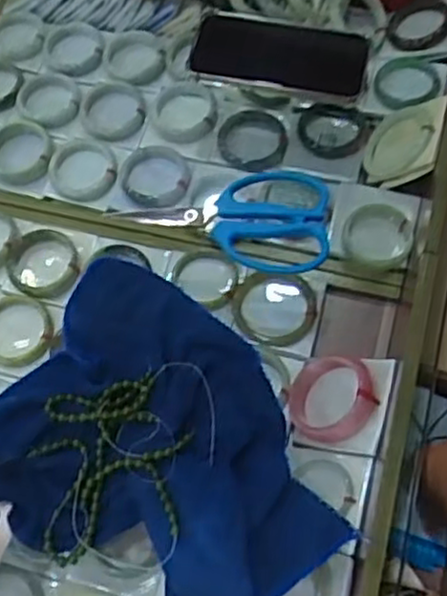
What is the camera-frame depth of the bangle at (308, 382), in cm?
61.0
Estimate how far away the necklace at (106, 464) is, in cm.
52.2
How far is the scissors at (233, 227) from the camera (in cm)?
61.7
